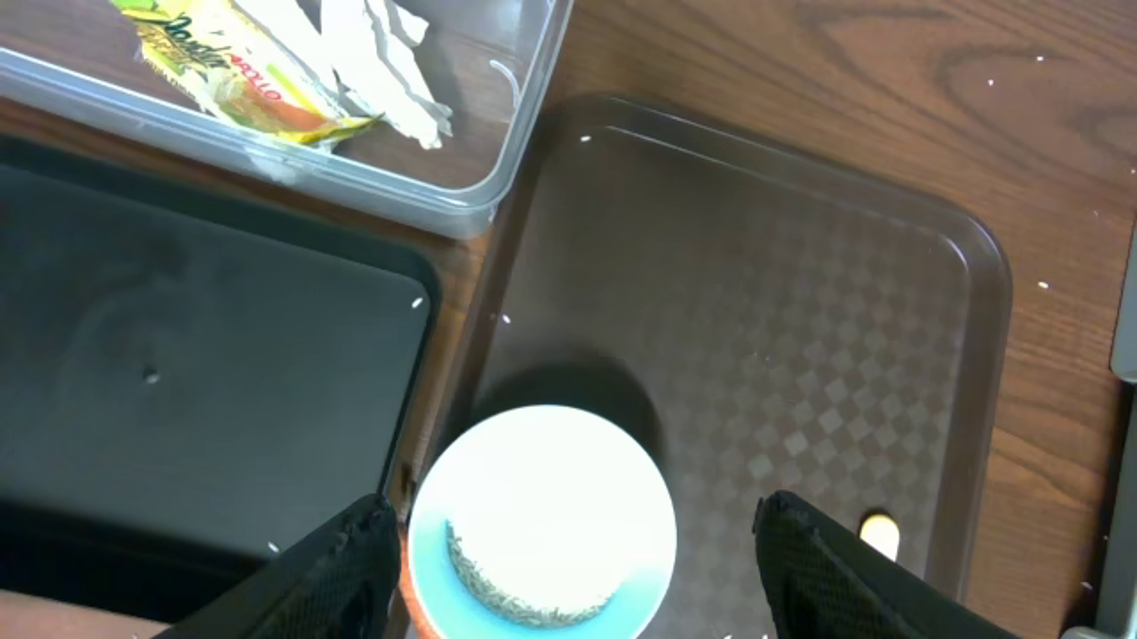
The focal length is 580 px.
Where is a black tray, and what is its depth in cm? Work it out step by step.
Pixel: (739, 299)
Opposite edges: (471, 317), (983, 471)
Span in pixels = √((983 − 471)² + (471 − 317)²) = 535 px
Real span ≈ 30.1 cm
Depth = focal length × real span / span in pixels = 580 × 30.1 / 535 = 32.6 cm
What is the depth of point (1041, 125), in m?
0.374
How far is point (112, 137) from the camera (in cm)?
29.9
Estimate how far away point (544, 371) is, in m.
0.314
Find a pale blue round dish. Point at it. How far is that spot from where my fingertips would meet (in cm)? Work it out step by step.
Where the fingertips would meet: at (567, 524), depth ≈ 9.5 cm
Pale blue round dish: at (494, 428), depth ≈ 26.8 cm
Forward = object depth − fingertip depth = 26.8 − 9.5 = 17.3 cm
Right of the fingertips ≈ -3.5 cm
Down from the fingertips ≈ 1.6 cm
Total distance = √(forward² + right² + down²) = √(17.3² + (-3.5)² + 1.6²) = 17.7 cm
